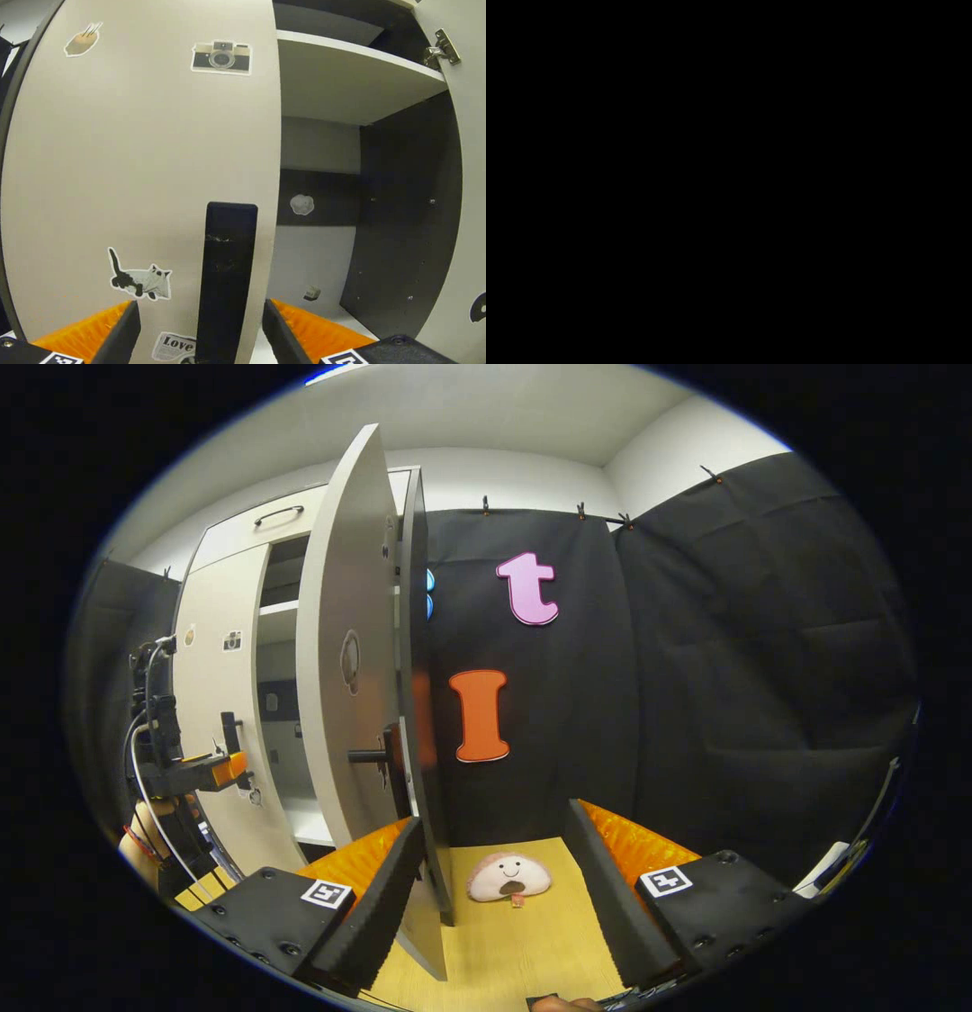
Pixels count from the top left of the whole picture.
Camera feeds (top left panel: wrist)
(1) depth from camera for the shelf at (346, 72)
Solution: 268 millimeters.
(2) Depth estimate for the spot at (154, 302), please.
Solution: 171 millimeters.
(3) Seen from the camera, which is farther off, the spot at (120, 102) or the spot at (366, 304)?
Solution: The spot at (366, 304).
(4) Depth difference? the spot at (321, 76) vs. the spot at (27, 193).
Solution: 129 millimeters.
